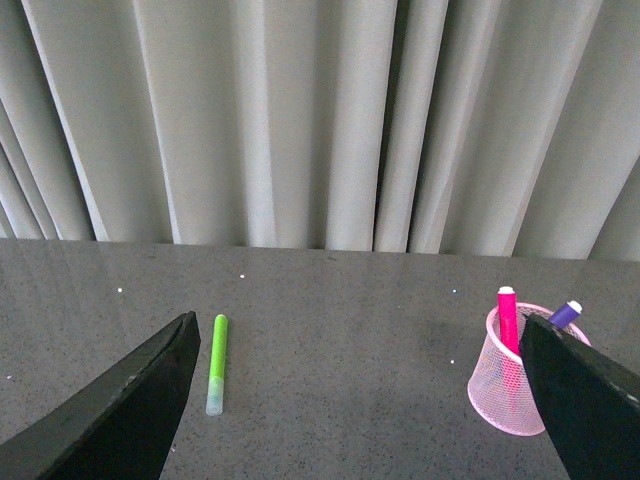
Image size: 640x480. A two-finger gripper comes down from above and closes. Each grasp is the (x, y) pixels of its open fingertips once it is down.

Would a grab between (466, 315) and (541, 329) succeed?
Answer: Yes

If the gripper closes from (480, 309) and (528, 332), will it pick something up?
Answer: Yes

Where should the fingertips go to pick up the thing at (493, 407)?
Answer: [[484, 331], [529, 318]]

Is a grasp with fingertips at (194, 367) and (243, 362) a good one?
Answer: Yes

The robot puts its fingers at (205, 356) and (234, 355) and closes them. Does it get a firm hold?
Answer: Yes

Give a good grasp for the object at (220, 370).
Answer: [[202, 360], [236, 358]]

